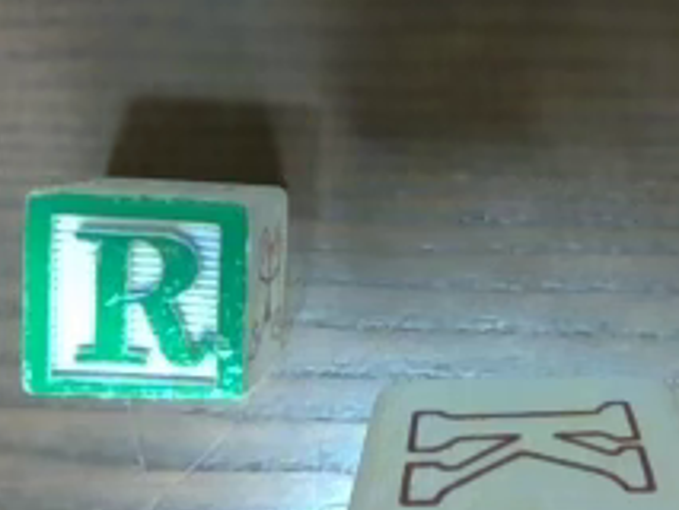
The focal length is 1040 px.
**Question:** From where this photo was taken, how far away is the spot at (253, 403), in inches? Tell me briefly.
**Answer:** From the viewpoint of this photo, the spot at (253, 403) is 7.0 inches away.

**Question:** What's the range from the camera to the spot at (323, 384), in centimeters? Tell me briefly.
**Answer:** The z-distance from the camera to the spot at (323, 384) is 17.5 centimeters.

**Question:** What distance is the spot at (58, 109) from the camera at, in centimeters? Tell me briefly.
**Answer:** The distance between the lens and the spot at (58, 109) is 17.4 centimeters.

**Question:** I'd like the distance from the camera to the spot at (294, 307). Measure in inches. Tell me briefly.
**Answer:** The distance between the lens and the spot at (294, 307) is 6.8 inches.

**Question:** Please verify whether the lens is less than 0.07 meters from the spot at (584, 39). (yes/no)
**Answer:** no

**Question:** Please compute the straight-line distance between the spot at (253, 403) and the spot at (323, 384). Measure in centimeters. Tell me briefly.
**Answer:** Measured point to point, the spot at (253, 403) and the spot at (323, 384) are 1.2 centimeters apart.

